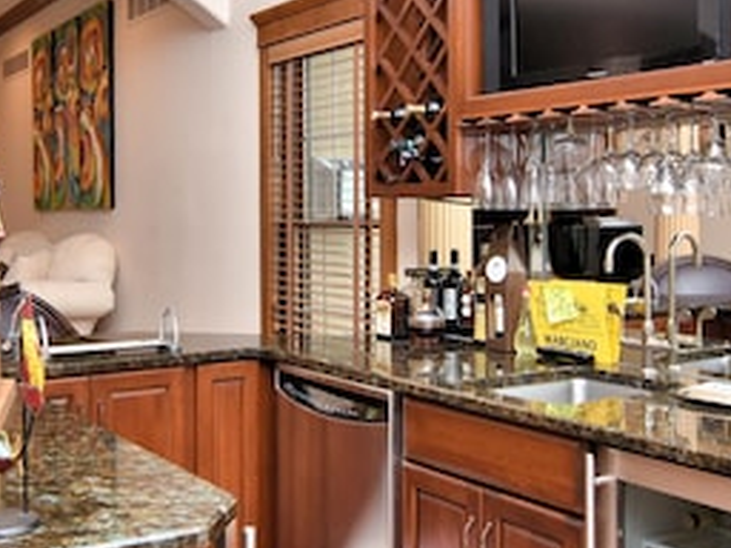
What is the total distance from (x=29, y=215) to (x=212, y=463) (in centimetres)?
645

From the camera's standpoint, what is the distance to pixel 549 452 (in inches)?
87.0

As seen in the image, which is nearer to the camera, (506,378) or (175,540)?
(175,540)

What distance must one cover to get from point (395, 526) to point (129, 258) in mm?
4446

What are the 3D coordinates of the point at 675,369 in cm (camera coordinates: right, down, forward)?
(84, 26, 276)

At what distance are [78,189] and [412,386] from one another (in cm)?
560

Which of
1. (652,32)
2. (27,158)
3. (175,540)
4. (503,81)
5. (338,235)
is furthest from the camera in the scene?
(27,158)

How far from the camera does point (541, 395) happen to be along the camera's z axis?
8.84 feet

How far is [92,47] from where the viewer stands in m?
7.02

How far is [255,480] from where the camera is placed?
3264 mm

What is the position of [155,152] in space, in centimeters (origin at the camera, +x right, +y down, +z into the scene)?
(-140, -81, 623)

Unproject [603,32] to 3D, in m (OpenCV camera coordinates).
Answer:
(0.63, -0.65, 2.60)

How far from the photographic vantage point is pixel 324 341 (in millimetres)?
3439

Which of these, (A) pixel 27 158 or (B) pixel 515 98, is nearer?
(B) pixel 515 98

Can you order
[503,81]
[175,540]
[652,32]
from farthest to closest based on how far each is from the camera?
1. [503,81]
2. [652,32]
3. [175,540]

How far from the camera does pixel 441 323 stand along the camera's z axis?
335 centimetres

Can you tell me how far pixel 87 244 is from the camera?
6.96 m

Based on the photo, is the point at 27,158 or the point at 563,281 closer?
the point at 563,281

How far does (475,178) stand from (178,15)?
3.38 metres

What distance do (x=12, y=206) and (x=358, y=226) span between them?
6.21 m

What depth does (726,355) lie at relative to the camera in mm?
2928

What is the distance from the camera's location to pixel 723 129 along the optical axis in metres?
2.58

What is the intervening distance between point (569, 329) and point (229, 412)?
1.14 metres
